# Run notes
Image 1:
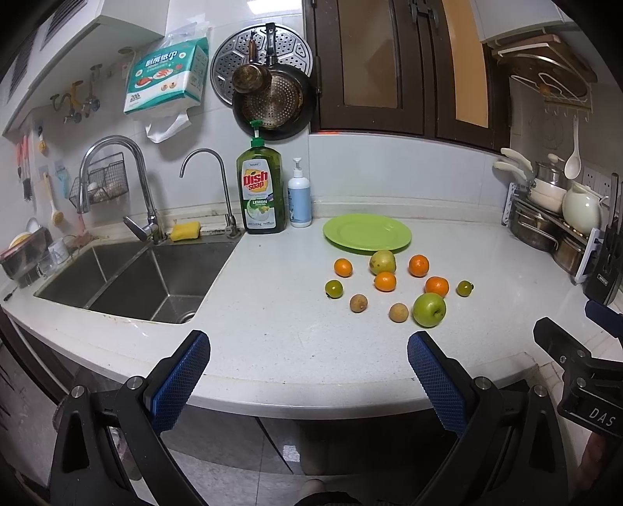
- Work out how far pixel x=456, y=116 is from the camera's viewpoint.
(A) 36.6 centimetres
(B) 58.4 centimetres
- B
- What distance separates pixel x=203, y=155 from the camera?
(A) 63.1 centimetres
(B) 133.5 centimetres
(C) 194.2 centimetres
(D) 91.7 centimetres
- A
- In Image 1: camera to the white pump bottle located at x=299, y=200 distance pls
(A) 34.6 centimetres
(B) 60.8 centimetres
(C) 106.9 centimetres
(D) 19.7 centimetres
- B
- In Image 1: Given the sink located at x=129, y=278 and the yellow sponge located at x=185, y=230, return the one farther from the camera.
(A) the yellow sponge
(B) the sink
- A
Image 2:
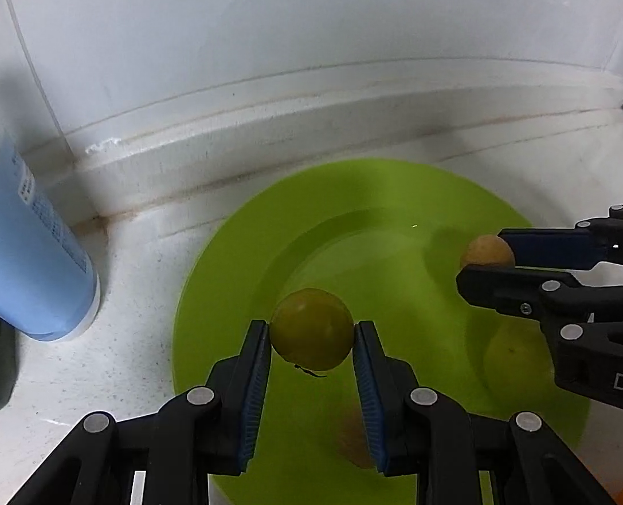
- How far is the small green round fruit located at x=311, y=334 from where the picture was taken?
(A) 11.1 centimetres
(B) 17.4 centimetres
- A
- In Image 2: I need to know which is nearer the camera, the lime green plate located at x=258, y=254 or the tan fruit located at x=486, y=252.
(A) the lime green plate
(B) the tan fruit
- B
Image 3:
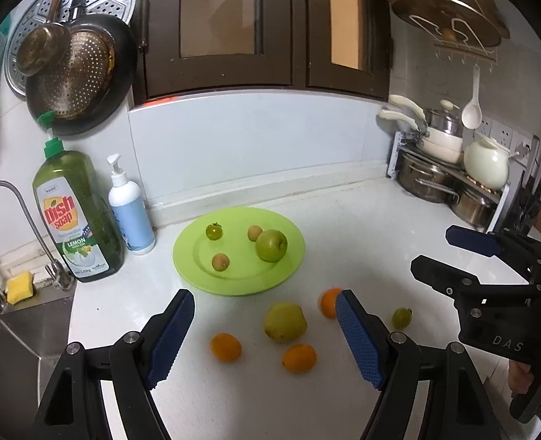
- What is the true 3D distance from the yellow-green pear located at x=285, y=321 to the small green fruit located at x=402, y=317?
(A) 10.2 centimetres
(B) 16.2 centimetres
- B
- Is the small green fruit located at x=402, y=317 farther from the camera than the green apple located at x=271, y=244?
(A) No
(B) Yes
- A
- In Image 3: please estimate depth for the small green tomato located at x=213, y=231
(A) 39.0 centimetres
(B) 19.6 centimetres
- A
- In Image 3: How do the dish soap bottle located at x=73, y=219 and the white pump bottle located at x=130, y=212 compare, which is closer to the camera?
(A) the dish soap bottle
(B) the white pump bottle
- A
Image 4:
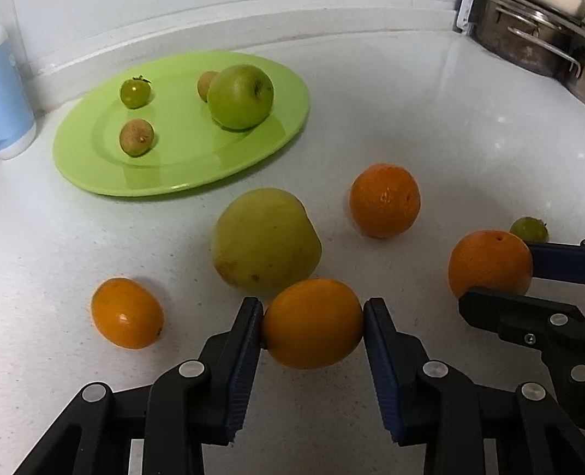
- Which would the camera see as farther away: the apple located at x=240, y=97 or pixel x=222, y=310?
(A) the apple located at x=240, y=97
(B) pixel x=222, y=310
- A
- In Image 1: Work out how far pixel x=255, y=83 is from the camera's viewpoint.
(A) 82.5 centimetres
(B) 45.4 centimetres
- B
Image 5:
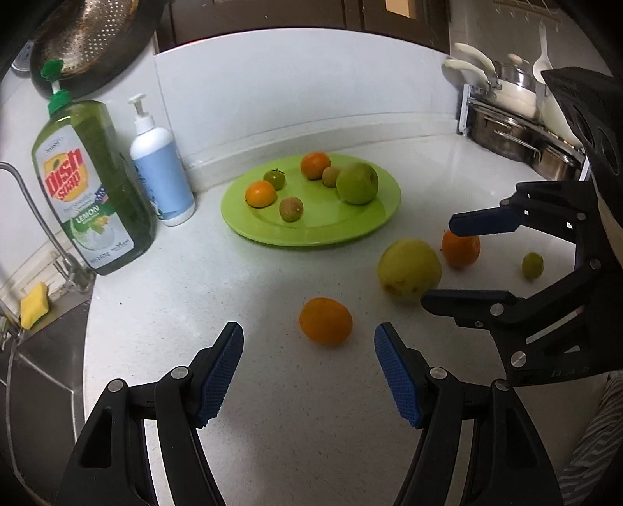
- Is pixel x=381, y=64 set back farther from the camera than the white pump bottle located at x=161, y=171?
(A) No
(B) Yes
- B
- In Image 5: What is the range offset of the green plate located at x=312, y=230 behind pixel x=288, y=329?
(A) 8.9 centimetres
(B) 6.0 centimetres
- B
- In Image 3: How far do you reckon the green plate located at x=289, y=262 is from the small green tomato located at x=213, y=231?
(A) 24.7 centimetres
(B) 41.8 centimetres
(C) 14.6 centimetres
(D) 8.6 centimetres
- C
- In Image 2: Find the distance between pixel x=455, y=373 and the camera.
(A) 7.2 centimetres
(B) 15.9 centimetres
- B
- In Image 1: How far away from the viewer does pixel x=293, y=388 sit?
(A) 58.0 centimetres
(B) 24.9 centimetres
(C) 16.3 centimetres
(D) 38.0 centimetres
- B
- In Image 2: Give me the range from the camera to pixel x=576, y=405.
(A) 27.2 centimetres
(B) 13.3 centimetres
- B
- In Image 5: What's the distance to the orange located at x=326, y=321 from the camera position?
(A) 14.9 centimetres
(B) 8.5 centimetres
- A
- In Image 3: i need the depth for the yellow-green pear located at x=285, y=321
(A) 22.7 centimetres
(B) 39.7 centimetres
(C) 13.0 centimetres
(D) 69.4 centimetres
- A
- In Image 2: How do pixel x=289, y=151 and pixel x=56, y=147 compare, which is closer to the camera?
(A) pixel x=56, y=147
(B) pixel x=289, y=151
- A
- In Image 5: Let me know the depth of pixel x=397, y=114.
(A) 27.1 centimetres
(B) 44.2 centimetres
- B
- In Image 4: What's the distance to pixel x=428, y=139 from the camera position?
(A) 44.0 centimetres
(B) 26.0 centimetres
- B
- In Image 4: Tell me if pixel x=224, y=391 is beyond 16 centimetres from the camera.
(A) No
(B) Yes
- A
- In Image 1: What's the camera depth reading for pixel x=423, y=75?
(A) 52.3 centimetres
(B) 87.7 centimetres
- A
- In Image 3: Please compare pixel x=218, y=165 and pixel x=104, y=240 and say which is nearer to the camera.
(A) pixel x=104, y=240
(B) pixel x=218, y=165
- A
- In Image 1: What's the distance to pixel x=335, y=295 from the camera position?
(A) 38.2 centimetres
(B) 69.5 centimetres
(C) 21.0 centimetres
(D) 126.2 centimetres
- A
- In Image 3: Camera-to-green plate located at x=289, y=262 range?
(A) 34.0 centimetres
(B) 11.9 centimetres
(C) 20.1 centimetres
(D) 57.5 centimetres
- A
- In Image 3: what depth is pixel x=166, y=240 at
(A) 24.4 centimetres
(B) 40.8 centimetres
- B
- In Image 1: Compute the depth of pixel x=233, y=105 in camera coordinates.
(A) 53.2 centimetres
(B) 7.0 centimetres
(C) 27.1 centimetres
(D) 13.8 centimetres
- A
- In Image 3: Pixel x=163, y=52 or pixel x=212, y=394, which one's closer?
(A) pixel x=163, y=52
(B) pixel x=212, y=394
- B
